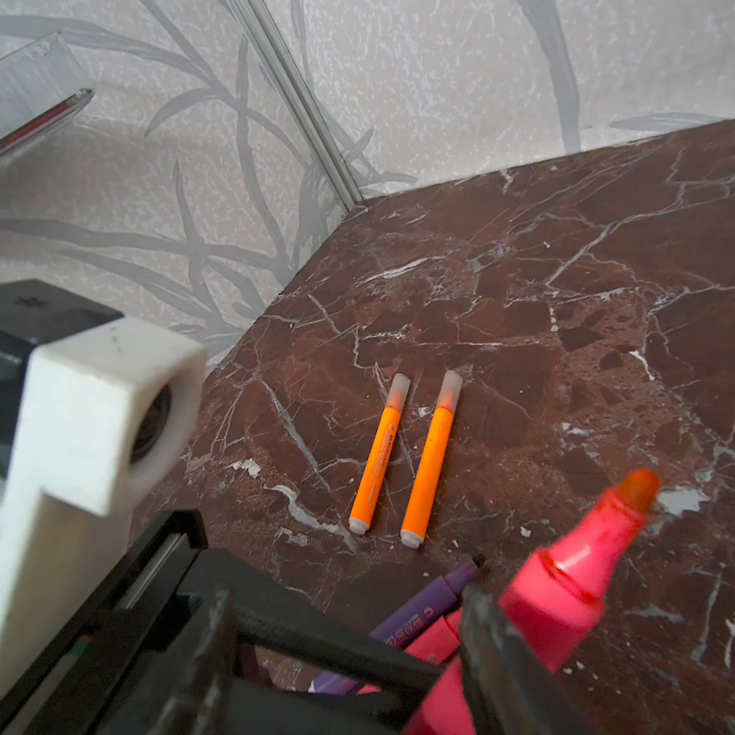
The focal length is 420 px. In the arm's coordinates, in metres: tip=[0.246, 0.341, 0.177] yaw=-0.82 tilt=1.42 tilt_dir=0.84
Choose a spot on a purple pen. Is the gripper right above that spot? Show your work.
Purple pen: pixel (428, 602)
Going straight down, the gripper lands at: (400, 656)
Offset right in the picture ≈ -0.032 m (as if seen from straight overhead; perspective puts the point's pixel right of the landing spot)
Offset up in the picture ≈ 0.070 m
Picture right, in the arm's axes = (cos(yaw), sin(yaw)) = (cos(-0.82), sin(-0.82)) = (0.682, -0.731)
Picture up, in the arm's axes = (-sin(yaw), cos(yaw)) = (0.731, 0.682)
Move = offset right × picture right + offset up × picture up = -0.032 × (0.682, -0.731) + 0.070 × (0.731, 0.682) = (0.029, 0.071) m
New position = tip + move = (0.246, 0.341) + (0.029, 0.071) = (0.275, 0.412) m
Length of the move = √(0.029² + 0.071²) = 0.077 m
Lined up (within 0.02 m)? 0.077 ≥ 0.02, so no
